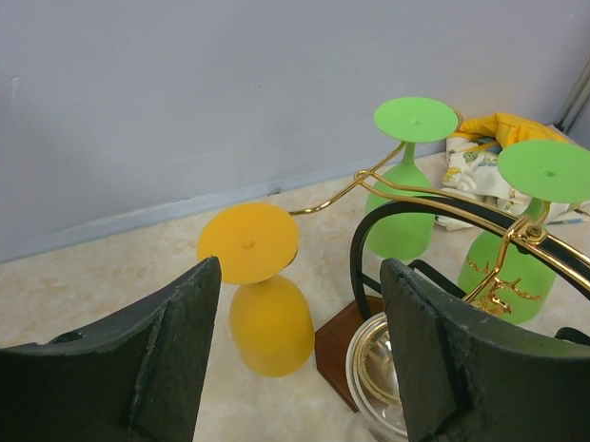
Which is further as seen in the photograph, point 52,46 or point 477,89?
point 477,89

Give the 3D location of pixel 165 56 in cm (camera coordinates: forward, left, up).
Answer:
(46.7, 16.4, 20.8)

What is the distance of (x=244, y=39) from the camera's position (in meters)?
0.483

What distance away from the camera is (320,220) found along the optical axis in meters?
0.611

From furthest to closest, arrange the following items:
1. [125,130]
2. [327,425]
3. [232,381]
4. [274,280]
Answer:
[125,130]
[232,381]
[327,425]
[274,280]

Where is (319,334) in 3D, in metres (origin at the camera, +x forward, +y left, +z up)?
(0.474, -0.031, -0.144)

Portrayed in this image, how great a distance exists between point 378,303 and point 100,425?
450 mm

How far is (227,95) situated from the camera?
0.532 metres

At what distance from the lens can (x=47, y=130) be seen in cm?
48.5

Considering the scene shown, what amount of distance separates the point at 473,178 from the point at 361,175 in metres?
0.360

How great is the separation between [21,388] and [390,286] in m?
0.109

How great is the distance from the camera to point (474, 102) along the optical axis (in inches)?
27.06

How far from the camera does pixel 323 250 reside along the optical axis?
56.9 cm

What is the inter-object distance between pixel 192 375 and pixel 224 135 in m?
0.503

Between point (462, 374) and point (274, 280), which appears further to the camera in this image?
point (274, 280)

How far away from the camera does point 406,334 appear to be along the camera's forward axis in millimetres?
113

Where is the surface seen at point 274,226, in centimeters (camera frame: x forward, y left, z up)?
(27.7, 1.5, -0.4)

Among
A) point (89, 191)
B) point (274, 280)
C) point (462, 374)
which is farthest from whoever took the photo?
point (89, 191)

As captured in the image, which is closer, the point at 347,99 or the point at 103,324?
the point at 103,324

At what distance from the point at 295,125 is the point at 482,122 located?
1.150 ft

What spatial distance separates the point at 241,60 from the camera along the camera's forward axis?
0.502 meters

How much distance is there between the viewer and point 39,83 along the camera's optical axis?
44.3cm

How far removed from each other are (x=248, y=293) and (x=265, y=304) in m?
0.017
